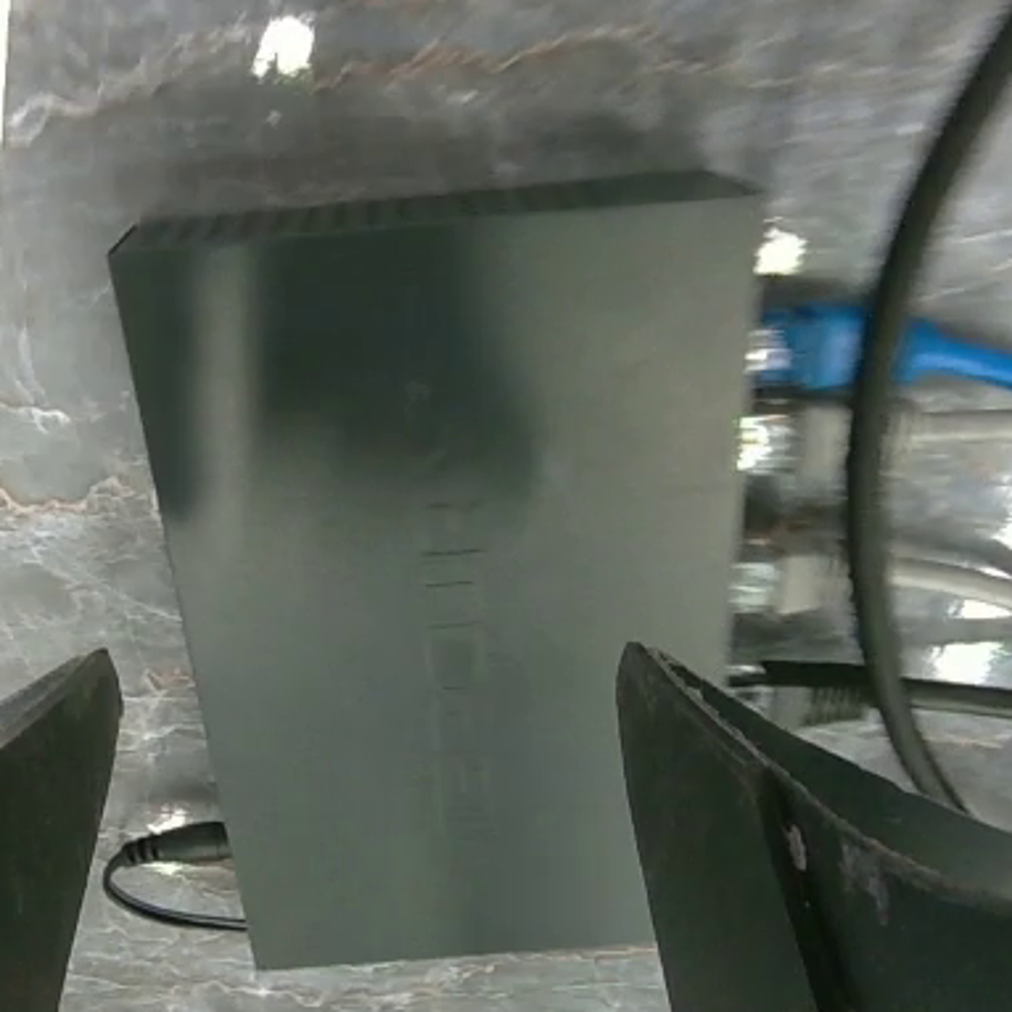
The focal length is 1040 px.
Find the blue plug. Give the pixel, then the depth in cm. (825,342), 18.7 cm
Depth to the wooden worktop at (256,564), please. not in this picture
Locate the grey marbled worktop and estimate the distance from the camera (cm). (389,40), 16.5 cm
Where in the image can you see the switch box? (455,569)
